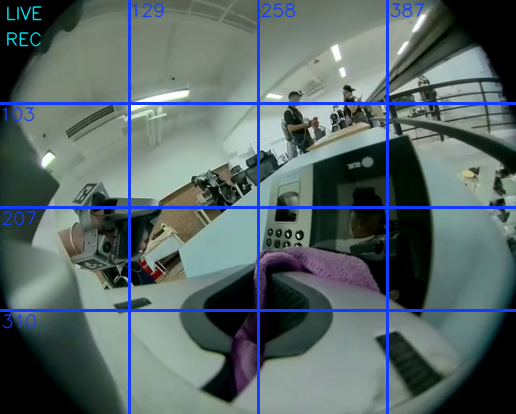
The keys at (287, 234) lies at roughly 119 mm from the camera.
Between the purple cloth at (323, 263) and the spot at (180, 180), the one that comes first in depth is the purple cloth at (323, 263).
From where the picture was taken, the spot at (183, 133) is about 3042 mm away.
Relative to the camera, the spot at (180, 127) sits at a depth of 2972 mm.
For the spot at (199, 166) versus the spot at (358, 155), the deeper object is the spot at (199, 166).
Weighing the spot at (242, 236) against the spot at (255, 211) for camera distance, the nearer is the spot at (242, 236).
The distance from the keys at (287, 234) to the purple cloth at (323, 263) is 44 mm.
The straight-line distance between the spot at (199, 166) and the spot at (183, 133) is 1172 mm.
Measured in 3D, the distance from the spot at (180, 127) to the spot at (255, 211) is 4225 mm.
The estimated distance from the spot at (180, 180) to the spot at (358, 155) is 3738 mm.
